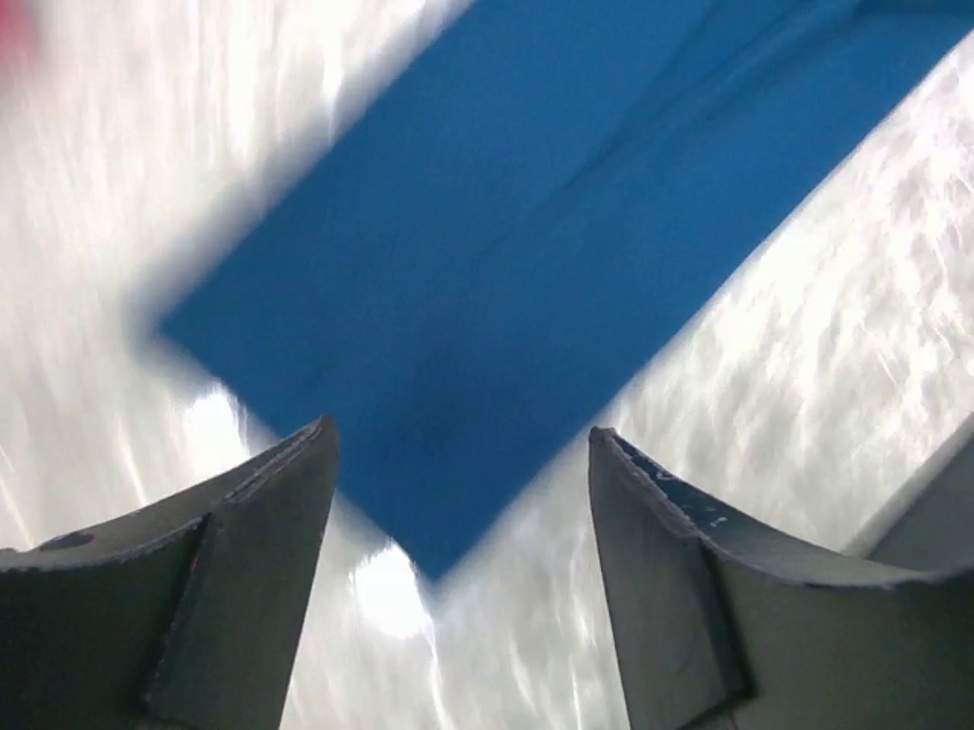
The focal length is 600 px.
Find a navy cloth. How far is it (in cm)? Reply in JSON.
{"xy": [572, 168], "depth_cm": 31.2}
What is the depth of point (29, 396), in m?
0.271
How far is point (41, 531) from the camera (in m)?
0.272
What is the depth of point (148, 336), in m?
0.279
